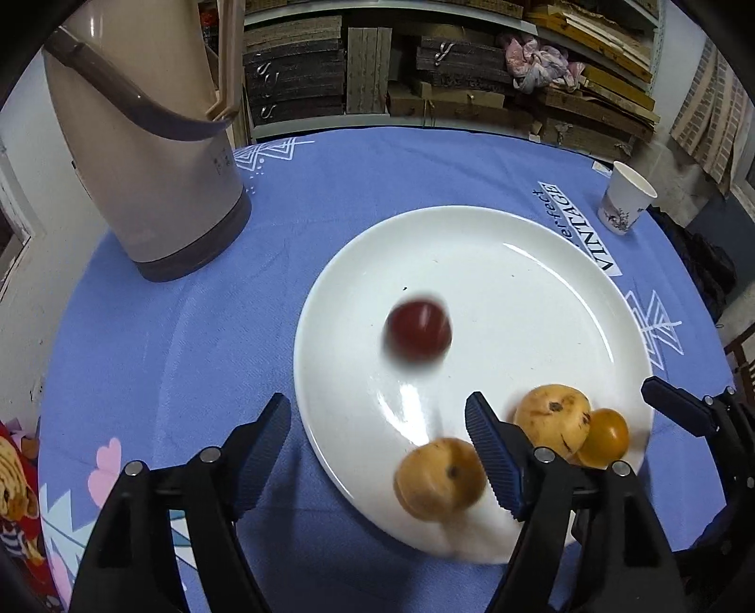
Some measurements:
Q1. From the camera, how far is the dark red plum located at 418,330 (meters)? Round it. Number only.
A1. 0.16

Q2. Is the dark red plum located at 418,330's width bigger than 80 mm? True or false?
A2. false

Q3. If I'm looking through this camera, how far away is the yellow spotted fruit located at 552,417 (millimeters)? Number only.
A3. 131

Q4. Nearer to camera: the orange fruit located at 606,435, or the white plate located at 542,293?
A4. orange fruit

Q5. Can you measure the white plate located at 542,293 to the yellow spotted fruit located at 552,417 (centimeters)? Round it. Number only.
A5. 12

